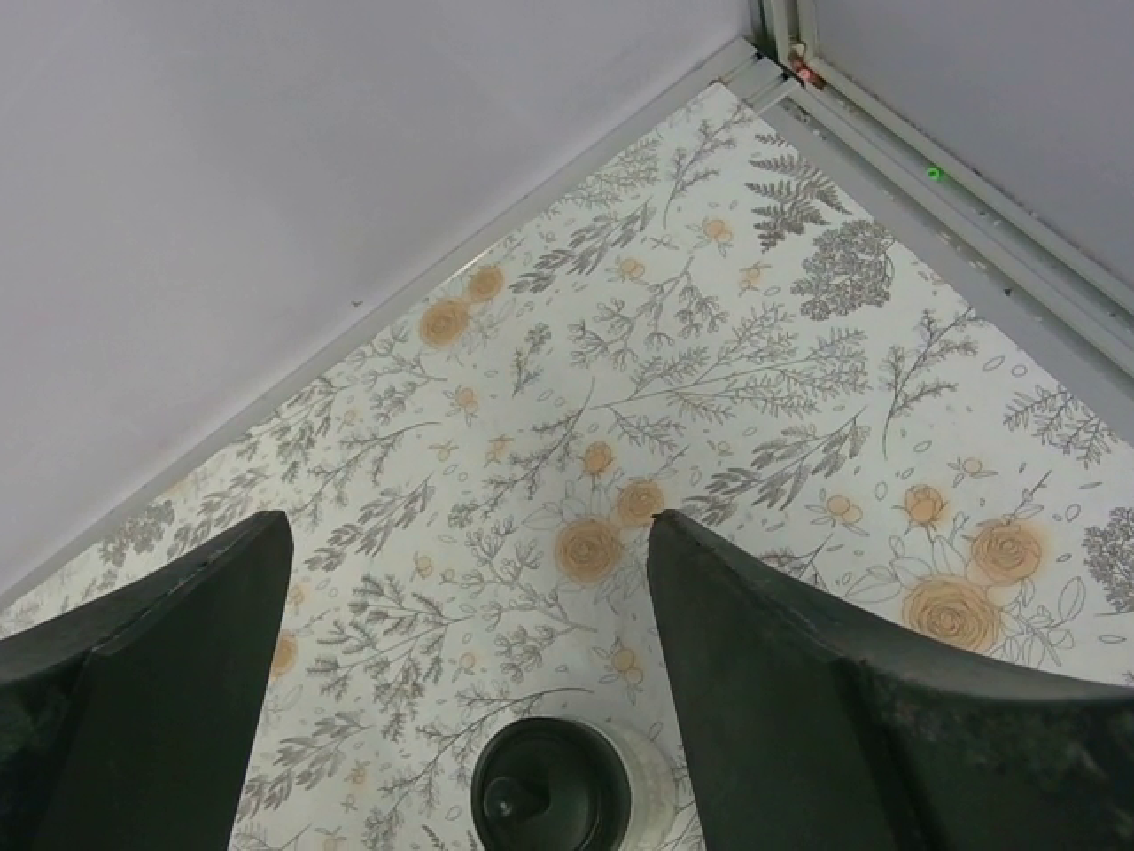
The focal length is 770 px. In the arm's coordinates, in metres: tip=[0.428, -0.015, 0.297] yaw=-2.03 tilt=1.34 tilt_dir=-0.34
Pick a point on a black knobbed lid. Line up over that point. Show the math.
Black knobbed lid: pixel (548, 772)
Where the gripper would land: (723, 687)
Offset right in the image ≈ -0.054 m
Offset up in the image ≈ -0.040 m
Image right, in the arm's axes = (cos(yaw), sin(yaw)) = (cos(-2.03), sin(-2.03)) = (-0.443, -0.896)
Image up, in the arm's axes = (-sin(yaw), cos(yaw)) = (0.896, -0.443)
Move = offset right × image right + offset up × image up = -0.054 × (-0.443, -0.896) + (-0.040) × (0.896, -0.443) = (-0.012, 0.066) m
Target = tip + move = (0.428, -0.015) + (-0.012, 0.066) = (0.416, 0.051) m
Distance to move = √((-0.012)² + 0.066²) = 0.067 m
Already lined up (within 0.02 m)? 0.067 ≥ 0.02, so no
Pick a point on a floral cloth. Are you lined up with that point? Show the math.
Floral cloth: pixel (699, 353)
Where the gripper would land: (723, 687)
Offset right in the image ≈ 0.012 m (as if seen from straight overhead; perspective puts the point's pixel left of the landing spot)
Offset up in the image ≈ 0.191 m
Image right, in the arm's axes = (cos(yaw), sin(yaw)) = (cos(-2.03), sin(-2.03)) = (-0.443, -0.896)
Image up, in the arm's axes = (-sin(yaw), cos(yaw)) = (0.896, -0.443)
Move = offset right × image right + offset up × image up = 0.012 × (-0.443, -0.896) + 0.191 × (0.896, -0.443) = (0.166, -0.095) m
Target = tip + move = (0.428, -0.015) + (0.166, -0.095) = (0.594, -0.110) m
Distance to move = √(0.166² + (-0.095)²) = 0.191 m
Lined up (within 0.02 m)? 0.191 ≥ 0.02, so no
